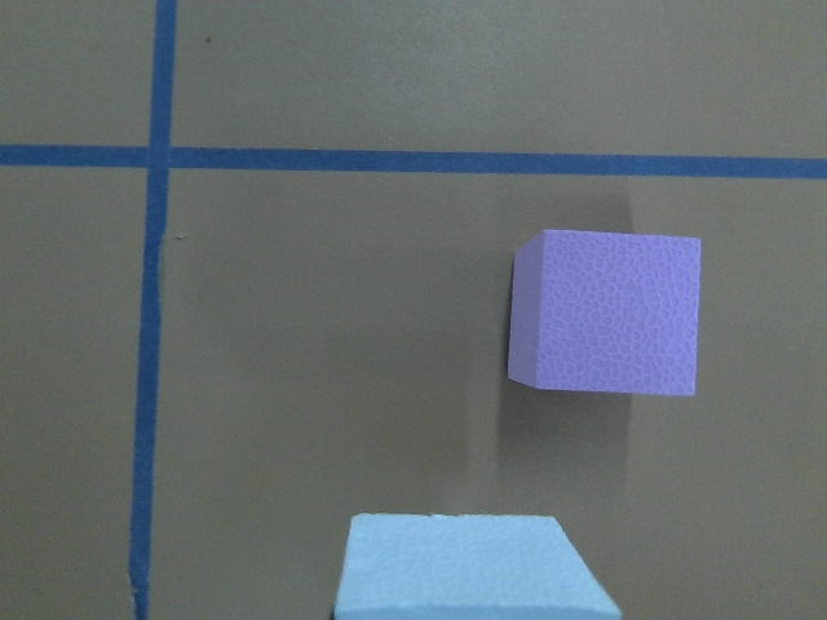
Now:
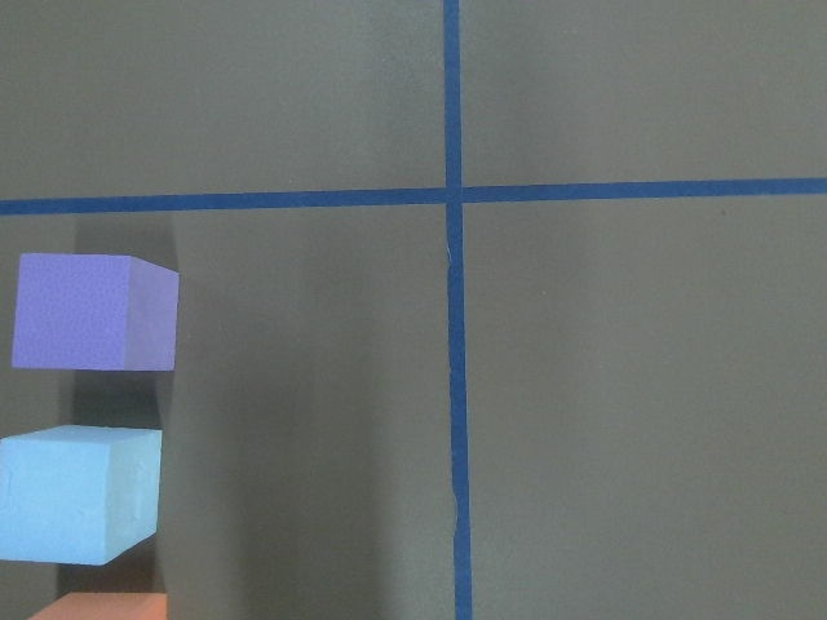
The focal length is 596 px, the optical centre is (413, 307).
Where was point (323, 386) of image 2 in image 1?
[822, 410]
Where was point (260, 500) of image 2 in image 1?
[743, 551]
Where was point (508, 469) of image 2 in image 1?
out of view
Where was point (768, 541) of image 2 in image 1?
out of view
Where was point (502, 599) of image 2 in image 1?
out of view
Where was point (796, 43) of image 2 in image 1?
out of view
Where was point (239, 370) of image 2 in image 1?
[717, 386]
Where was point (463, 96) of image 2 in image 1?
out of view
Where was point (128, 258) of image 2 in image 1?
[698, 242]
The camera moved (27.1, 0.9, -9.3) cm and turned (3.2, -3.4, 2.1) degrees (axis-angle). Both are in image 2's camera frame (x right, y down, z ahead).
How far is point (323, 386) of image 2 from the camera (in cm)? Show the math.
In image 1: (822, 410)
Lens distortion: small
With the camera's turn undone = (822, 410) rotated by (-3.2, 3.4, -2.1) degrees = (886, 433)
Disparity in x = 886 - 323 = 563 px
Pixels from centre = 886 - 413 = 473 px
Depth = (focal length * move right - pixels from centre * move ahead) / disparity = (596 * 27.1 - 473 * (-9.3)) / 563 = (16151.6 - (-4398.9)) / 563 = 20550.5 / 563 = 36.5 cm
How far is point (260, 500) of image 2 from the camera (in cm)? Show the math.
In image 1: (743, 551)
Lens distortion: small
With the camera's turn undone = (743, 551) rotated by (-3.2, 3.4, -2.1) degrees = (810, 587)
Disparity in x = 810 - 260 = 550 px
Pixels from centre = 810 - 413 = 397 px
Depth = (focal length * move right - pixels from centre * move ahead) / disparity = (596 * 27.1 - 397 * (-9.3)) / 550 = (16151.6 - (-3692.1)) / 550 = 19843.7 / 550 = 36.1 cm
